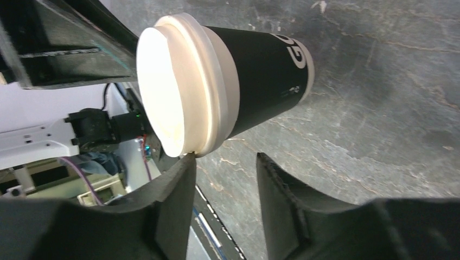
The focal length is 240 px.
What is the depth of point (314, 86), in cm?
19.3
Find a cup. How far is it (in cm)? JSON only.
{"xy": [224, 77], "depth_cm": 11.8}
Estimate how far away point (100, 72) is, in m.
0.170
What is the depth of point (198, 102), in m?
0.114
